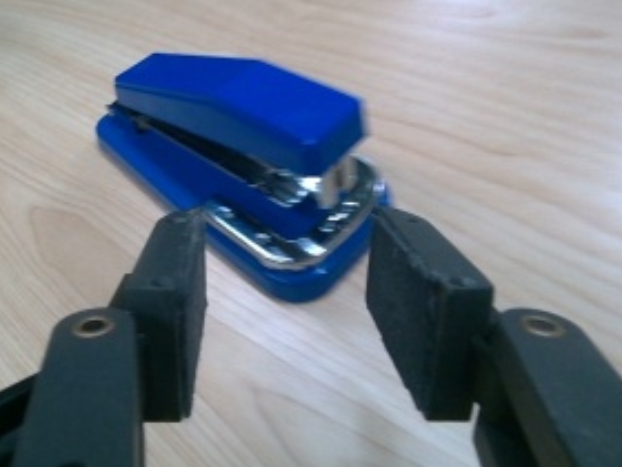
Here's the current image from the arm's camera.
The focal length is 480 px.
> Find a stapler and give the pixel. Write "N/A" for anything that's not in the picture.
x=241, y=167
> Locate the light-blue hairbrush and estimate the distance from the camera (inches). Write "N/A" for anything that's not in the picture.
N/A
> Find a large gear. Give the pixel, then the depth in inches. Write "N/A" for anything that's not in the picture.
N/A
